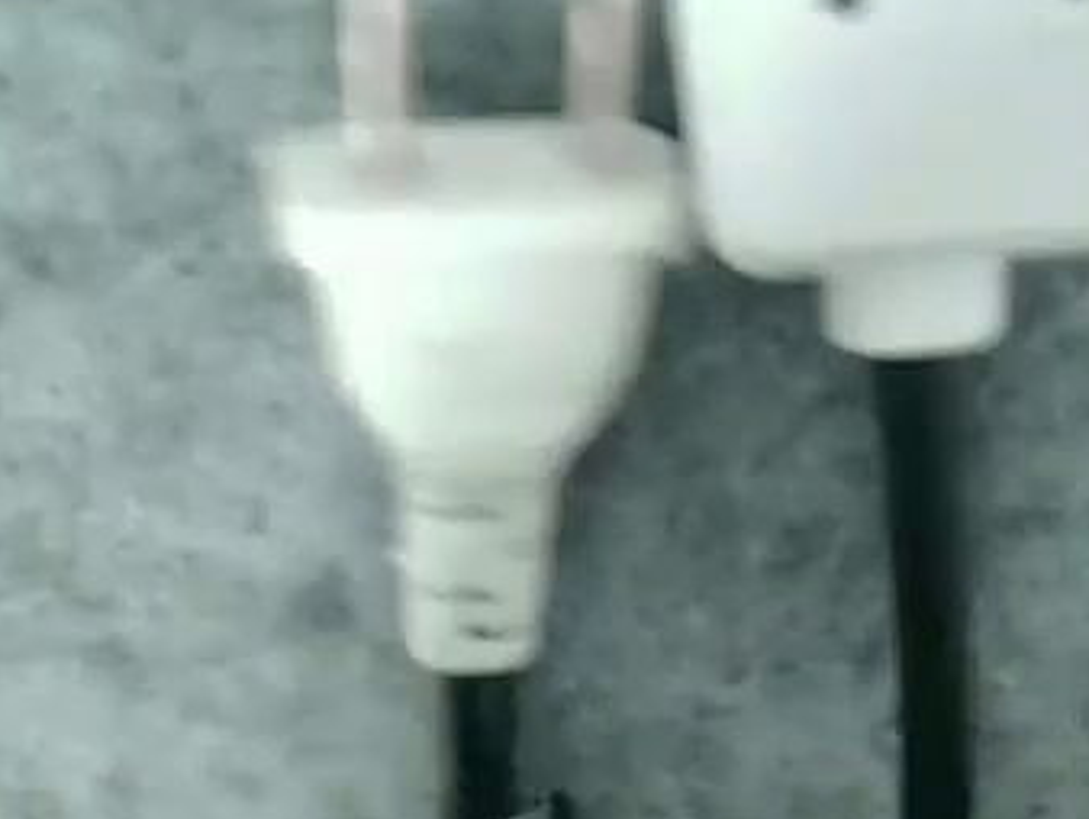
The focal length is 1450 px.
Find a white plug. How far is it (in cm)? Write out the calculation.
Position in the image: (481, 256)
Opposite edges: (321, 312), (686, 246)
Apparent span = √((686 − 321)² + (312 − 246)²) = 371 px
True span ≈ 2.3 cm
Distance = focal length × true span / apparent span = 1450 × 2.3 / 371 = 9.0 cm
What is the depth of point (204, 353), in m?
0.102
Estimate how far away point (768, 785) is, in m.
0.116
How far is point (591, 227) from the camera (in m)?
0.088
